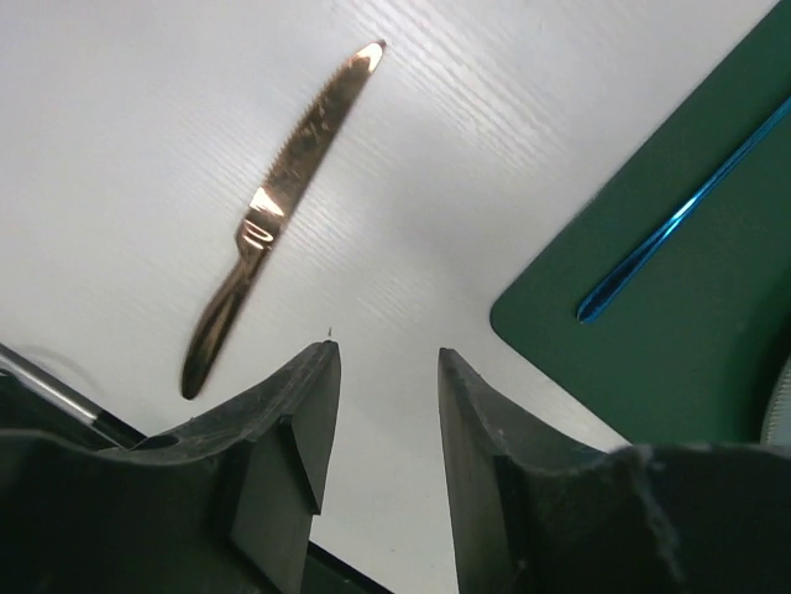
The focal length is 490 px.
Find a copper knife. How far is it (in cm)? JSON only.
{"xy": [273, 204], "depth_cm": 24.2}
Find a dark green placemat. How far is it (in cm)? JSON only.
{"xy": [680, 361], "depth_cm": 25.8}
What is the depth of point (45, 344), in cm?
27.9
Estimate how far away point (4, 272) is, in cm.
26.5
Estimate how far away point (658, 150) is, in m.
0.224
